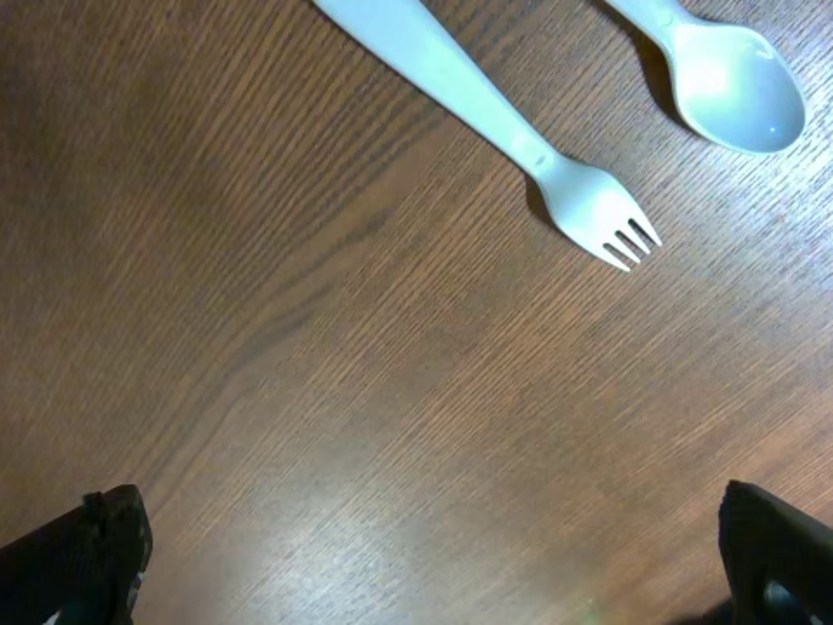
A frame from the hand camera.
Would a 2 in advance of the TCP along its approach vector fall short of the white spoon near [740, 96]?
yes
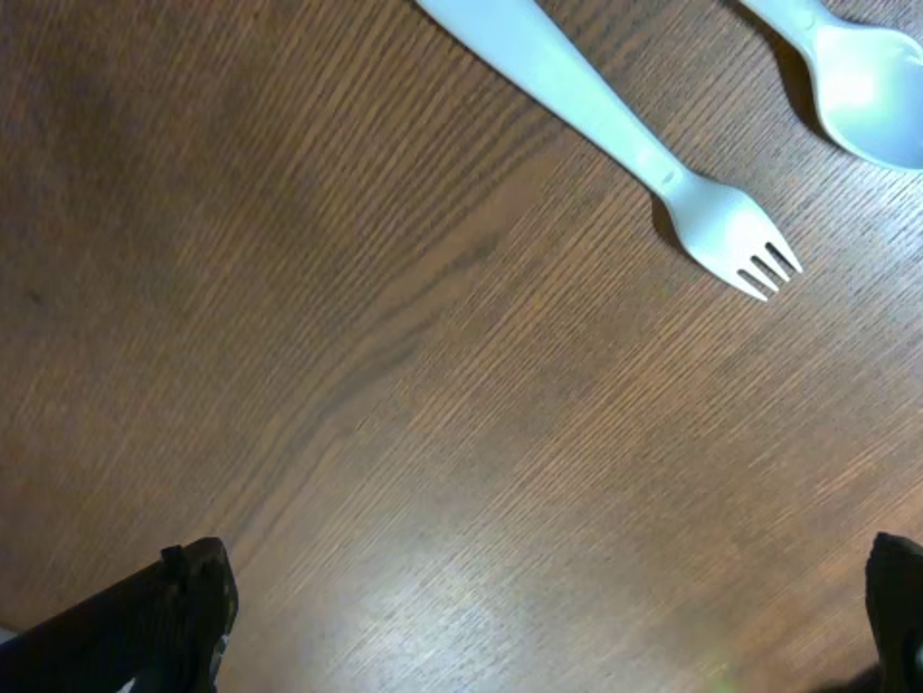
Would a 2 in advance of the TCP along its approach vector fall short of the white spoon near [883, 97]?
yes
